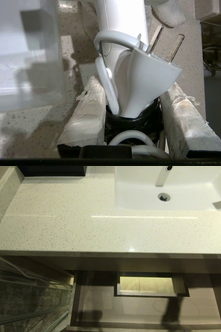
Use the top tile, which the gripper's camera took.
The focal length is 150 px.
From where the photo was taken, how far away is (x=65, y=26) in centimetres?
19.9

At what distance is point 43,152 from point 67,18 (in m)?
0.173

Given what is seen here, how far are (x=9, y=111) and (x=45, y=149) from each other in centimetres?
6.1

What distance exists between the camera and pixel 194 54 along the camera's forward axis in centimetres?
31.4

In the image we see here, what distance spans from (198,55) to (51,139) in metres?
0.330

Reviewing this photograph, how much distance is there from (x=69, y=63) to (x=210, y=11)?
0.880 feet

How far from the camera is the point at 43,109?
0.623ft

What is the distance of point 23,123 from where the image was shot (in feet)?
0.590

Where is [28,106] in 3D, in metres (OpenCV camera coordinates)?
(-0.100, 0.029, 0.187)

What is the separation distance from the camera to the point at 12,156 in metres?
0.175

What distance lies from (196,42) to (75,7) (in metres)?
0.263

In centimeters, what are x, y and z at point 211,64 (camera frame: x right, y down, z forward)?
(49.5, -9.2, 69.6)

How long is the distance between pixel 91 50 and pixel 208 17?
244 millimetres

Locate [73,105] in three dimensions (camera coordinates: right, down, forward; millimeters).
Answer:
(-50, 30, 205)

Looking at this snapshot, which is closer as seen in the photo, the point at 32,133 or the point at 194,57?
the point at 32,133

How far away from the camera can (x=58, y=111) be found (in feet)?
0.646

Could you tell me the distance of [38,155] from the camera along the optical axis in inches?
7.36

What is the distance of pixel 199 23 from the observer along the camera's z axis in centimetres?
31.2

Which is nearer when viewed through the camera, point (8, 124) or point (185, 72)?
point (8, 124)

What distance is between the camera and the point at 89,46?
0.701 ft

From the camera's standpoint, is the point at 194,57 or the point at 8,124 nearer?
the point at 8,124
